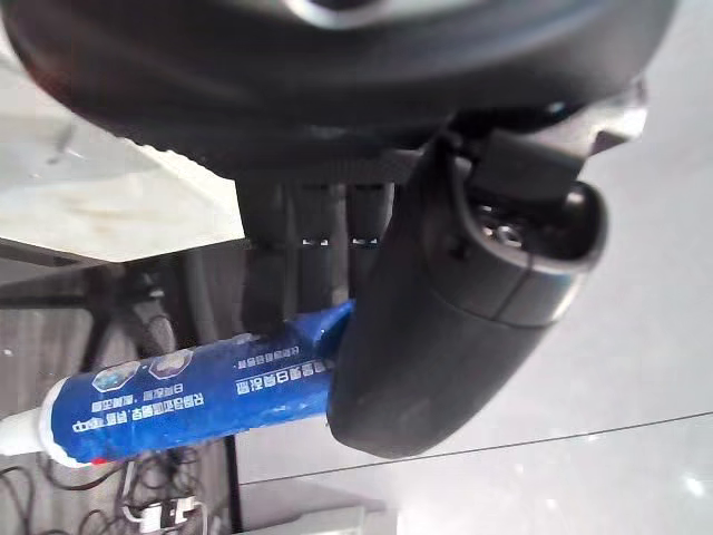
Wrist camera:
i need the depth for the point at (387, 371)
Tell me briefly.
70 mm or so.

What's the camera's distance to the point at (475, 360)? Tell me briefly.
Around 62 mm.

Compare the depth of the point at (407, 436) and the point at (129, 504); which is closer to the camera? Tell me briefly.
The closer one is the point at (407, 436).

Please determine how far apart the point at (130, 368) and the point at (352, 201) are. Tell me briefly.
Roughly 98 mm in a straight line.

